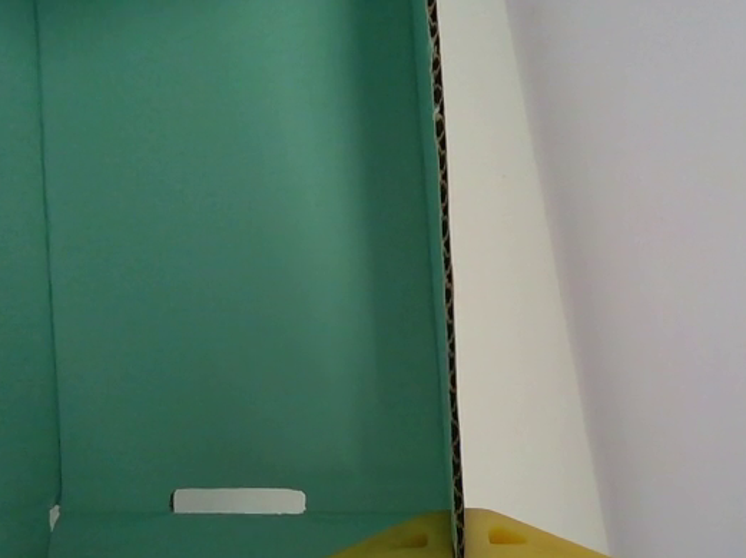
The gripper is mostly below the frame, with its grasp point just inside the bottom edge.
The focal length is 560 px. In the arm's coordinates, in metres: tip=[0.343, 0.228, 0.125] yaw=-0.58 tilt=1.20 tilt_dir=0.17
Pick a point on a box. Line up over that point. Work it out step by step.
Box: at (221, 291)
Where the gripper would land: (126, 513)
Offset right in the picture: about 0.000 m
Offset up in the picture: about 0.053 m
Picture right, in the arm's axes = (cos(yaw), sin(yaw)) = (cos(-0.58), sin(-0.58)) = (0.836, -0.548)
Picture up, in the arm's axes = (-sin(yaw), cos(yaw)) = (0.548, 0.836)
Move = offset right * picture right + offset up * picture up = 0.000 * (0.836, -0.548) + 0.053 * (0.548, 0.836) = (0.029, 0.044) m
Target = tip + move = (0.343, 0.228) + (0.029, 0.044) = (0.372, 0.272) m
Length of the move = sqrt(0.029^2 + 0.044^2) = 0.053 m
Lined up before moving (within 0.02 m)? 0.053 >= 0.02, so no
